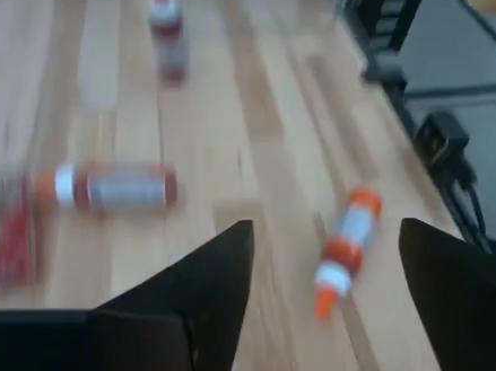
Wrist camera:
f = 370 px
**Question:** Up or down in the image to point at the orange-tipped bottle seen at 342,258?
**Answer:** down

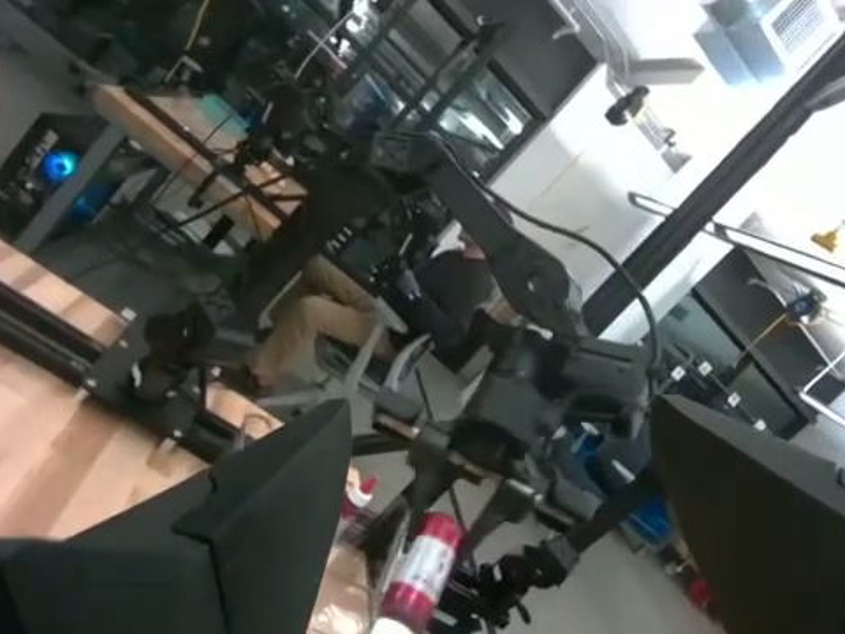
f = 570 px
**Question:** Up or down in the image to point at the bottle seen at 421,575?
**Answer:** down

